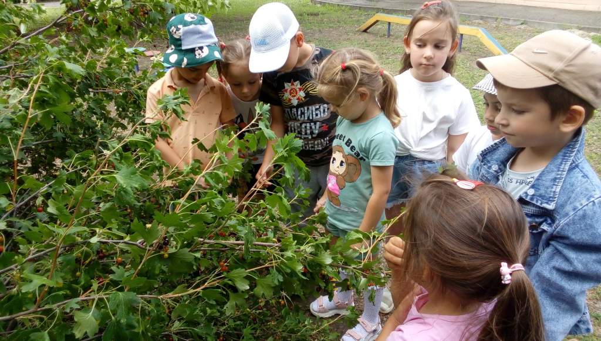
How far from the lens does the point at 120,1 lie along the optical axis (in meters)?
2.53

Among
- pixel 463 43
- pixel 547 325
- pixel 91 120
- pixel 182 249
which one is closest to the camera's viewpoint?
pixel 182 249

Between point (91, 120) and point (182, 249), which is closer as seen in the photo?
point (182, 249)

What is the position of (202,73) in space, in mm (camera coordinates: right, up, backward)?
(-523, 517, -2426)

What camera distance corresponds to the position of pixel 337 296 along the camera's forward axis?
275 centimetres

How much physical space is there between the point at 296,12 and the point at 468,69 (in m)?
8.10

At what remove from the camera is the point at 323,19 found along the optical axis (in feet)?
42.7

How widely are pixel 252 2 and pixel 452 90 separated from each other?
51.9 feet

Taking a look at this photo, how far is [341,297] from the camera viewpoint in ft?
8.97

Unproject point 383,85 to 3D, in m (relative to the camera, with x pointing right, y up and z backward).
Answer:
(0.40, 0.41, -2.20)

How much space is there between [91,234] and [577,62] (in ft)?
4.85

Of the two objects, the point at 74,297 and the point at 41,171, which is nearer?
the point at 74,297

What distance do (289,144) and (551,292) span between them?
2.91ft

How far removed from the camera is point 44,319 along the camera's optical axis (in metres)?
0.98

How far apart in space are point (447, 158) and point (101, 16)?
6.60 feet

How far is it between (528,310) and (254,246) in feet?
2.40

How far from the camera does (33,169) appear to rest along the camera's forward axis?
2078 millimetres

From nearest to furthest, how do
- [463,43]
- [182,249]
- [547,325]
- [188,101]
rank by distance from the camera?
[182,249] → [547,325] → [188,101] → [463,43]

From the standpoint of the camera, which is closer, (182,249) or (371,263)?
(182,249)

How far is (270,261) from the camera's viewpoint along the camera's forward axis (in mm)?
1303

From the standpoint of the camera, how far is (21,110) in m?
1.42

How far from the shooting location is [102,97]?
2170 millimetres

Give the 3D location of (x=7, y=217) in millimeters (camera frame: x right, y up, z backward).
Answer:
(-883, -143, -1375)
